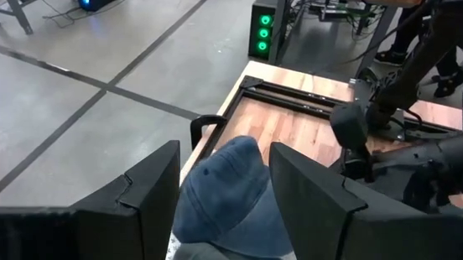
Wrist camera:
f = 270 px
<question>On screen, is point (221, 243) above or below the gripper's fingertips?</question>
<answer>below</answer>
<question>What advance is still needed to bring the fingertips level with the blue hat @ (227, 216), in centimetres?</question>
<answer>18.1</answer>
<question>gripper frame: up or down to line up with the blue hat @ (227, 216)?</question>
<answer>down</answer>
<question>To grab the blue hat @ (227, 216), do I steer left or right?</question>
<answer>right</answer>
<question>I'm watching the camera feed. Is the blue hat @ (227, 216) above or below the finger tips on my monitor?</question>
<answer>below</answer>
